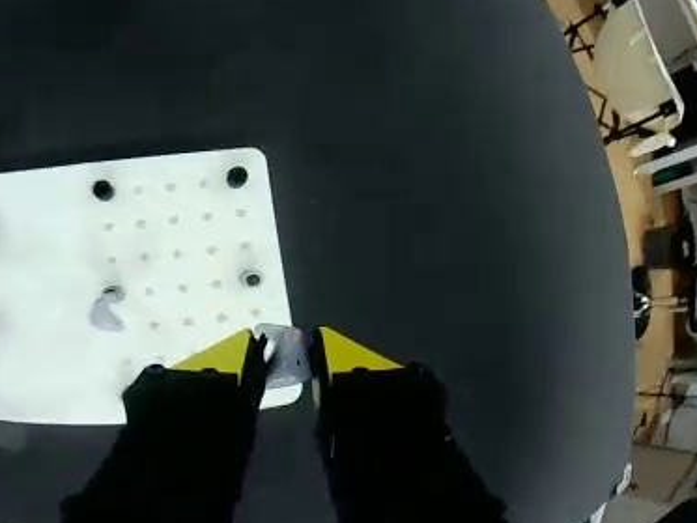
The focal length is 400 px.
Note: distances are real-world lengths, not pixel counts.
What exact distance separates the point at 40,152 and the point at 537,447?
459mm

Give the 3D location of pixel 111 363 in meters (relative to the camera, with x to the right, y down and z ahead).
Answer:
(-0.132, 0.065, 0.194)

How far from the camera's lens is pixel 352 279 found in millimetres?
254

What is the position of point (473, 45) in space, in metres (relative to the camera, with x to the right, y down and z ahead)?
(0.121, -0.190, 0.310)

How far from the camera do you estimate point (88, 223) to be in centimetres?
19.1

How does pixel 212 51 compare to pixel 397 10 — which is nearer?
pixel 212 51

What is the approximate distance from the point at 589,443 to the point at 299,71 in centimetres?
46.4

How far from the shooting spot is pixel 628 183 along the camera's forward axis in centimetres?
158.6

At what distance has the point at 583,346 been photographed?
33.7 cm

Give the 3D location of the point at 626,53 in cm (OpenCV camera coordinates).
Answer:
(90.7, -58.4, 88.2)

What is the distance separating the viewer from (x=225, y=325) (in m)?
0.22

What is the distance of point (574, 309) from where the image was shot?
333 millimetres

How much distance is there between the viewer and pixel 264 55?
0.24 meters

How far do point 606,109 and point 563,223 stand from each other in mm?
1460

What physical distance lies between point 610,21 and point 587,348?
120.3cm

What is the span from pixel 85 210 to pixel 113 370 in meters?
0.10

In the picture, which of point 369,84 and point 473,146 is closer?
point 369,84

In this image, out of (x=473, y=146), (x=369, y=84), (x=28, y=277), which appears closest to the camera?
(x=28, y=277)

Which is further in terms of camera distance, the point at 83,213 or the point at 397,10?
the point at 397,10

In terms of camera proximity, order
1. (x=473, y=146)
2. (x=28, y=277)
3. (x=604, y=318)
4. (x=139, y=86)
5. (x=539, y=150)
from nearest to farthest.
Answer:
(x=28, y=277), (x=139, y=86), (x=473, y=146), (x=539, y=150), (x=604, y=318)

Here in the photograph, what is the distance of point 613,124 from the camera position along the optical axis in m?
1.11

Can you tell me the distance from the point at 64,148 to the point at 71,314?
10.3 cm

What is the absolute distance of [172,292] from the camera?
0.21 metres
